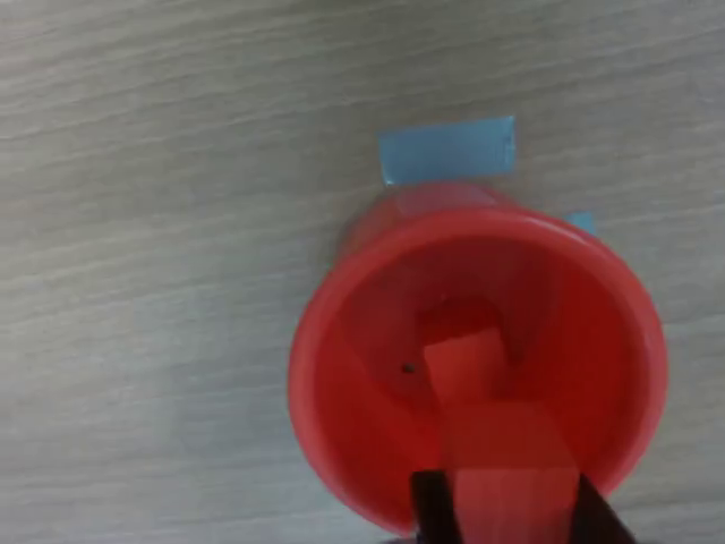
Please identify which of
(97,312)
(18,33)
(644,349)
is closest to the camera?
(644,349)

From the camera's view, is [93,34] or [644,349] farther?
[93,34]

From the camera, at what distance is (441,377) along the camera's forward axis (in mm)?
219

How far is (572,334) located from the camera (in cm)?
22.2

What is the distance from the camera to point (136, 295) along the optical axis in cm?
24.5

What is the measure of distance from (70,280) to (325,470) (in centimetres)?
12.0

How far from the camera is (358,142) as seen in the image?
227 millimetres

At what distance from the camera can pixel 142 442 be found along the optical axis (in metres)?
0.265

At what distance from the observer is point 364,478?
0.195m

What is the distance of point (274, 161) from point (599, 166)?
0.107 meters

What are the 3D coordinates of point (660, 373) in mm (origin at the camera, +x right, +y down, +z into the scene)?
(74, 24, 172)

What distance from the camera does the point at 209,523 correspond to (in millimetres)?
278

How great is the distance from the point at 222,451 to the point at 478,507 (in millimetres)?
148

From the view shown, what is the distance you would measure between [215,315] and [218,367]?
21 millimetres

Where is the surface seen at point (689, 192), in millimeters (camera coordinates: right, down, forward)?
(109, -27, 233)

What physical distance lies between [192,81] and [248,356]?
98 mm

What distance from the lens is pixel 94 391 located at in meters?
0.258

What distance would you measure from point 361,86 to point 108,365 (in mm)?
135

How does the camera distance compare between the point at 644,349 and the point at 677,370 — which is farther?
the point at 677,370

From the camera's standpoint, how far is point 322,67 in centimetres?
21.9

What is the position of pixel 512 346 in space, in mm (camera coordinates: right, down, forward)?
(53, 25, 244)

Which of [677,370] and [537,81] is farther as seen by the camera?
[677,370]

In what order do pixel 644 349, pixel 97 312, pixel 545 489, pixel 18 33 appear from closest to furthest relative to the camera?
pixel 545 489 → pixel 644 349 → pixel 18 33 → pixel 97 312
